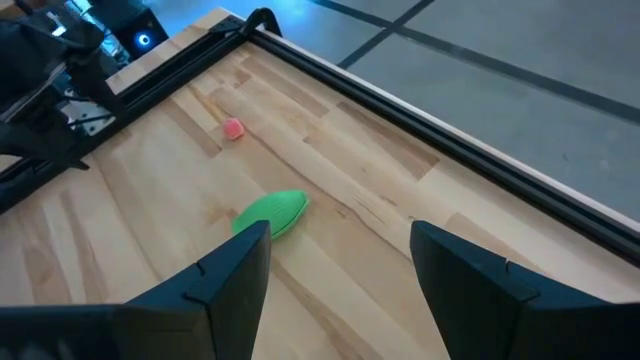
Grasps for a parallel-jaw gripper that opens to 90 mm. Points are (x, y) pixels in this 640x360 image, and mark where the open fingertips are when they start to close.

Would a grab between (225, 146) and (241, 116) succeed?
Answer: Yes

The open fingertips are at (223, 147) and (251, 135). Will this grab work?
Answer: No

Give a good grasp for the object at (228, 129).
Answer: [[221, 139], [248, 123]]

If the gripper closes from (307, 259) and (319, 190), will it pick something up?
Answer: No

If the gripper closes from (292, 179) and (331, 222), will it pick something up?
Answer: No

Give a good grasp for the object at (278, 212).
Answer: [[267, 252], [287, 187]]

